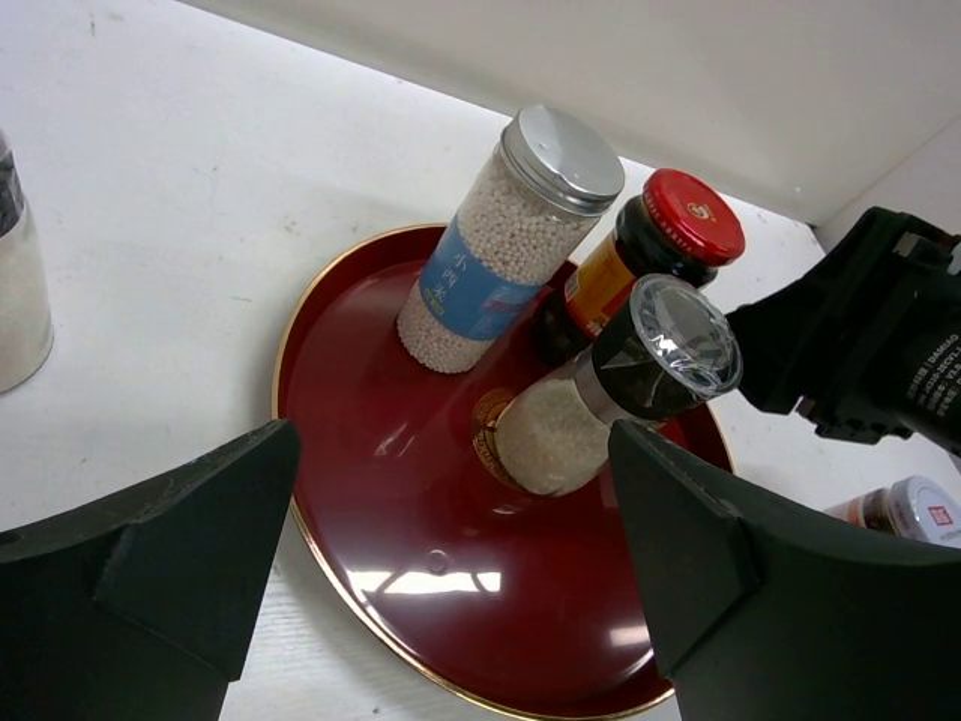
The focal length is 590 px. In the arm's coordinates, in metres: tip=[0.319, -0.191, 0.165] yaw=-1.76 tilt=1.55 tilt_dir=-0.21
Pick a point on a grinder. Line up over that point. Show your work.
Grinder: pixel (616, 391)
Spot straight below the gripper: (302, 596)
Gap right in the image ~ 0.103 m
Gap up in the image ~ 0.075 m
Image right, in the arm's axes = (cos(yaw), sin(yaw)) = (cos(-1.76), sin(-1.76)) = (-0.188, -0.982)
Image up, in the arm's axes = (-sin(yaw), cos(yaw)) = (0.982, -0.188)
Move = gap right * image right + gap up * image up = 0.103 * (-0.188, -0.982) + 0.075 * (0.982, -0.188) = (0.054, -0.115) m
New position = tip + move = (0.319, -0.191) + (0.054, -0.115) = (0.373, -0.306) m
Length of the move = sqrt(0.054**2 + (-0.115)**2) = 0.127 m
Lined up already (within 0.02 m)? 0.127 >= 0.02, so no
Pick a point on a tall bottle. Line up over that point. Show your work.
Tall bottle: pixel (503, 242)
Spot straight below the gripper: (302, 596)
Gap right in the image ~ 0.041 m
Gap up in the image ~ 0.132 m
Image right, in the arm's axes = (cos(yaw), sin(yaw)) = (cos(-1.76), sin(-1.76)) = (-0.188, -0.982)
Image up, in the arm's axes = (-sin(yaw), cos(yaw)) = (0.982, -0.188)
Move = gap right * image right + gap up * image up = 0.041 * (-0.188, -0.982) + 0.132 * (0.982, -0.188) = (0.122, -0.065) m
New position = tip + move = (0.319, -0.191) + (0.122, -0.065) = (0.441, -0.256) m
Length of the move = sqrt(0.122**2 + (-0.065)**2) = 0.138 m
Lined up already (within 0.02 m)? 0.138 >= 0.02, so no
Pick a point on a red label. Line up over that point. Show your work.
Red label: pixel (945, 515)
Spot straight below the gripper: (302, 596)
Gap right in the image ~ 0.360 m
Gap up in the image ~ 0.068 m
Image right, in the arm's axes = (cos(yaw), sin(yaw)) = (cos(-1.76), sin(-1.76)) = (-0.188, -0.982)
Image up, in the arm's axes = (-sin(yaw), cos(yaw)) = (0.982, -0.188)
Move = gap right * image right + gap up * image up = 0.360 * (-0.188, -0.982) + 0.068 * (0.982, -0.188) = (-0.001, -0.366) m
New position = tip + move = (0.319, -0.191) + (-0.001, -0.366) = (0.318, -0.557) m
Length of the move = sqrt((-0.001)**2 + (-0.366)**2) = 0.366 m
Lined up already (within 0.02 m)? 0.366 >= 0.02, so no
